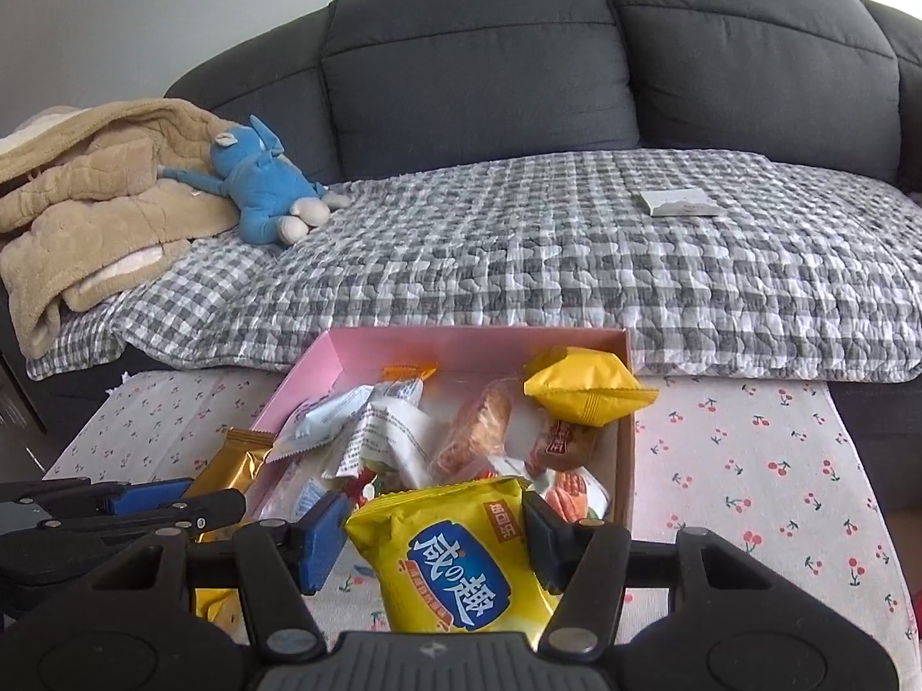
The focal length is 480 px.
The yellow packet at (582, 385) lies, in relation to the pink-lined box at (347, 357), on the right side of it in the image.
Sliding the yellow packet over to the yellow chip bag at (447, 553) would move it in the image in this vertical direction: down.
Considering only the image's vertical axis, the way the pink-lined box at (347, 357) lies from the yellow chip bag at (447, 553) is up.
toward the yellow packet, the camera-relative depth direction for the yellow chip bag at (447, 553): farther
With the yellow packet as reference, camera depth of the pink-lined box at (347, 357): farther.
